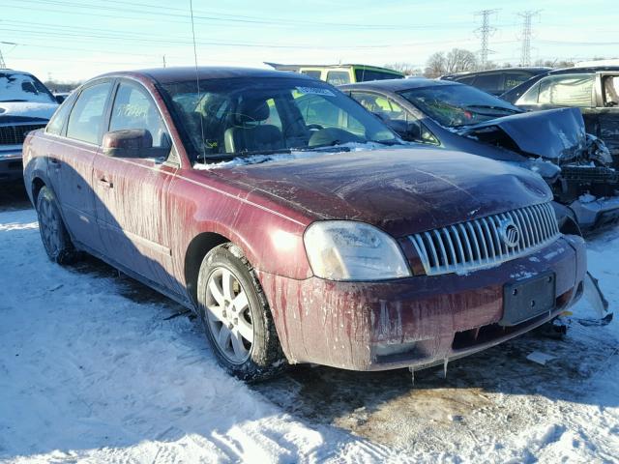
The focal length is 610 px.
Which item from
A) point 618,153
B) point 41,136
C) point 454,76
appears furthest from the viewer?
point 454,76

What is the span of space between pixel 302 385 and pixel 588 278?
5.77 feet

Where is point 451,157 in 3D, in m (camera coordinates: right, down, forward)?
(0.84, -0.45, 3.62)

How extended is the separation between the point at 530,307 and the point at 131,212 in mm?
2455

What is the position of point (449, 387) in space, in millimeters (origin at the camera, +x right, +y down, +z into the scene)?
(706, 784, 3080)

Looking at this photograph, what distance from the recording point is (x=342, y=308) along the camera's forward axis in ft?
8.32

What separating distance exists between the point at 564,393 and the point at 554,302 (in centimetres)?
45

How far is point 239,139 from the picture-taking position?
369cm

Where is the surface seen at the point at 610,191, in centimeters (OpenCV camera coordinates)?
(282, -38, 571)

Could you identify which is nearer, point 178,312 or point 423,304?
point 423,304

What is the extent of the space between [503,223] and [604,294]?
185cm

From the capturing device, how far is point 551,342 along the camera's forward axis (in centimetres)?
355

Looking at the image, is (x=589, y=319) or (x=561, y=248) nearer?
(x=561, y=248)

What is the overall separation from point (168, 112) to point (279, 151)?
703mm

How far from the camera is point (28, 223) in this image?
7102 mm

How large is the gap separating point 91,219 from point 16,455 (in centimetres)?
218

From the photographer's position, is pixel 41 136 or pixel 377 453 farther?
pixel 41 136

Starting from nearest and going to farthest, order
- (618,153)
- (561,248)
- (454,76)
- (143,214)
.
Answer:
(561,248), (143,214), (618,153), (454,76)

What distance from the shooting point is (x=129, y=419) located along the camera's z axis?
112 inches

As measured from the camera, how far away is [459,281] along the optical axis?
8.59 ft

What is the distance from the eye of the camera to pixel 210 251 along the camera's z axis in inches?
126

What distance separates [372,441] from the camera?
8.61 ft

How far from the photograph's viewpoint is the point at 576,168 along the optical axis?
17.8ft
